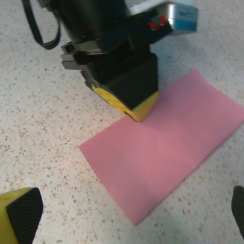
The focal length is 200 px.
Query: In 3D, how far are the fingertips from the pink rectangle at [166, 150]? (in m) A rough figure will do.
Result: 0.14 m.
